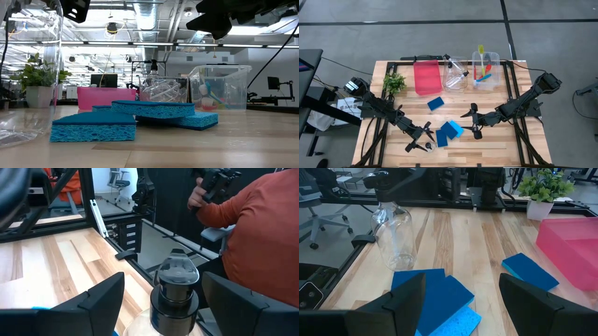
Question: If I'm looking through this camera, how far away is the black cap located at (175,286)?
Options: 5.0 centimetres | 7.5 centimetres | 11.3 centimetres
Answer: 7.5 centimetres

